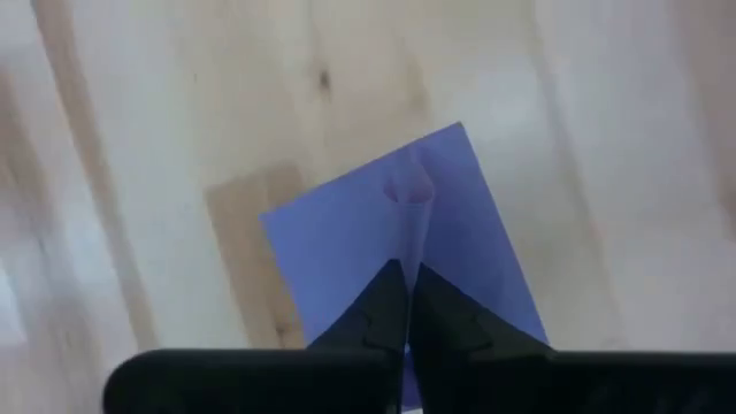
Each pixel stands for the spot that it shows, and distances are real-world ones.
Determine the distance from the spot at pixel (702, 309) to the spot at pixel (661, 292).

approximately 1.4 cm

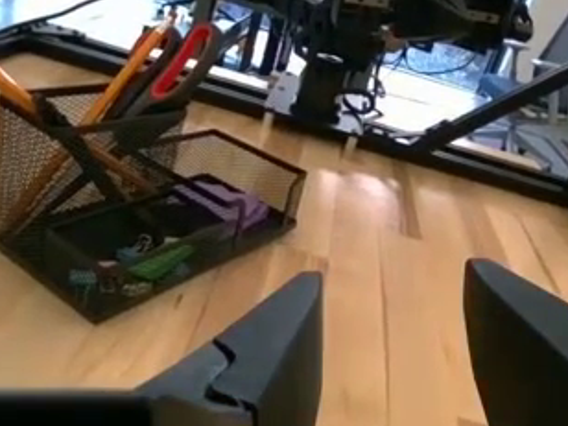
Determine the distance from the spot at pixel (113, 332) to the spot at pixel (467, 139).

approximately 59.0 cm

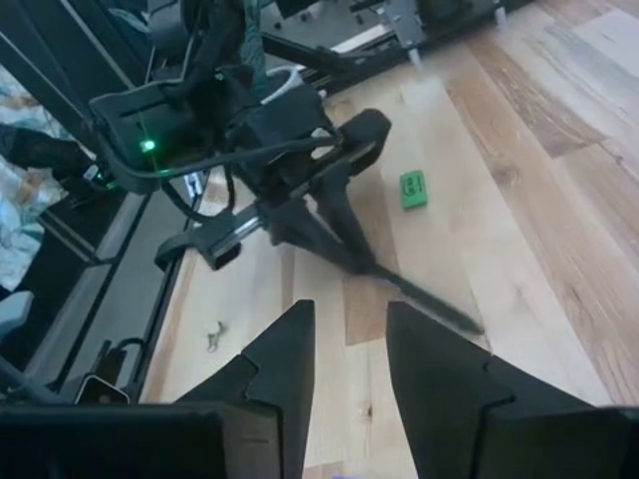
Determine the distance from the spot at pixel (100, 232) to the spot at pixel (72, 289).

approximately 44.5 cm

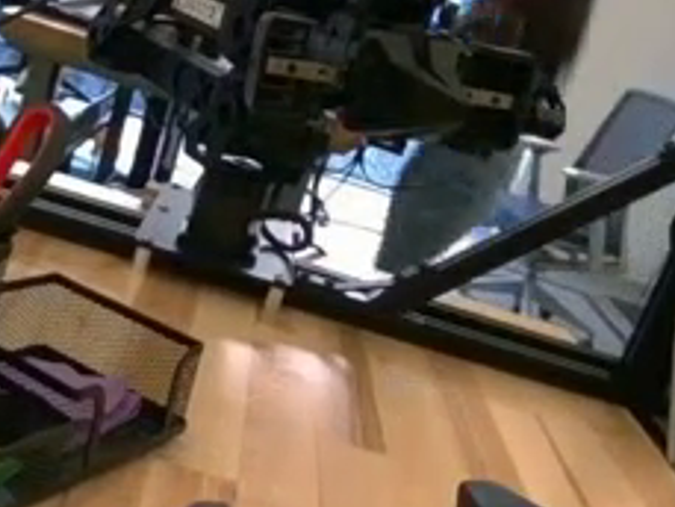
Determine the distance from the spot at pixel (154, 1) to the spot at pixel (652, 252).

approximately 49.5 cm

